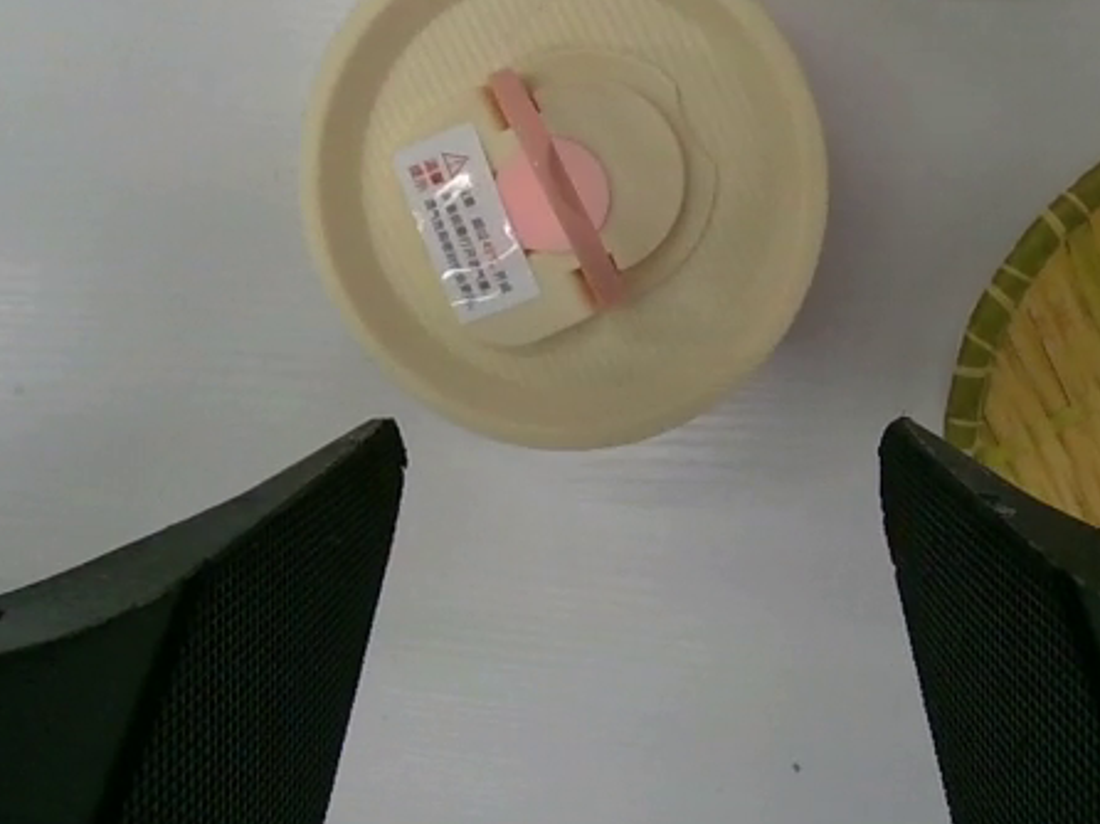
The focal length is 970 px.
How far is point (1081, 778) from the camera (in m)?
0.087
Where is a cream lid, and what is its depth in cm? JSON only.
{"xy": [570, 55], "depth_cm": 20.2}
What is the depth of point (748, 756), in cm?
30.4
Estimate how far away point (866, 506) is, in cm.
28.4
